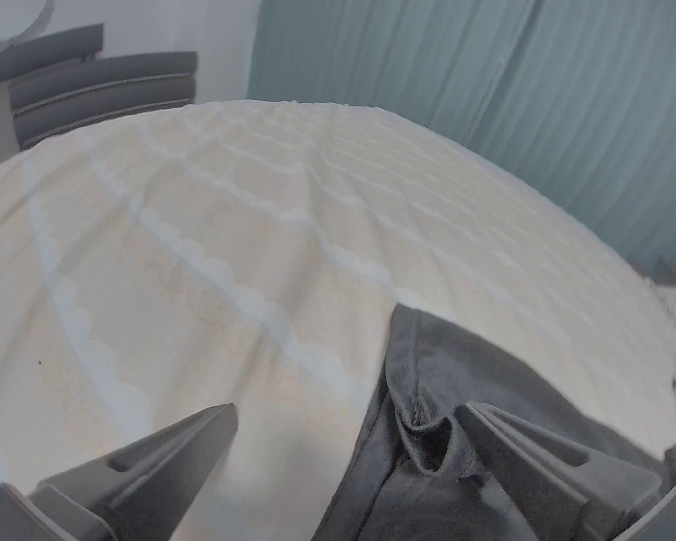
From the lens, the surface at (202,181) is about 0.213 m away.
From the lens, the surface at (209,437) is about 0.068 m away.
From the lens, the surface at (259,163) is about 0.269 m away.
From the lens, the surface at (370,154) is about 0.396 m away.
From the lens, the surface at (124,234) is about 0.140 m away.
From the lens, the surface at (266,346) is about 0.114 m away.
